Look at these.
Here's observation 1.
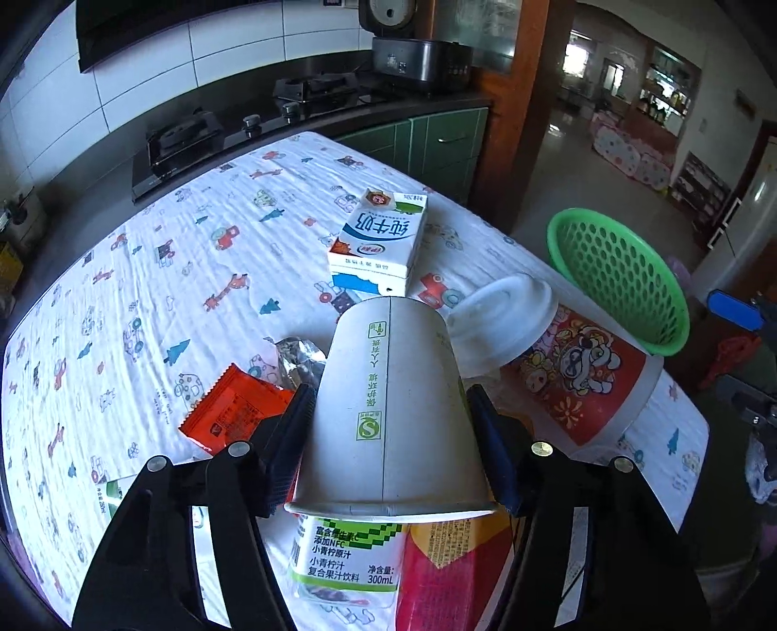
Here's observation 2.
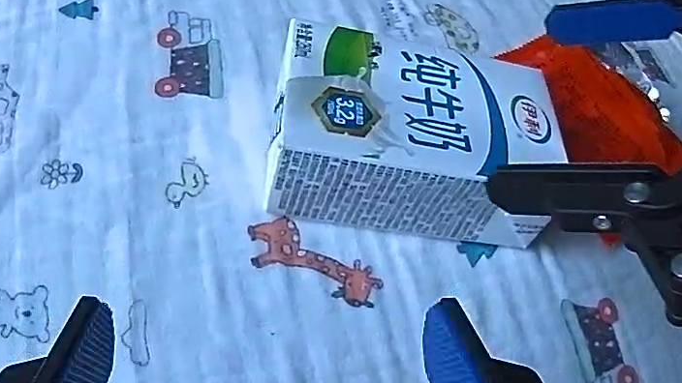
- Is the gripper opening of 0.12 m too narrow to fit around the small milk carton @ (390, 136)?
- no
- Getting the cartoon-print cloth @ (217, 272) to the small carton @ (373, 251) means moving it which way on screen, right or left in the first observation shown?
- right
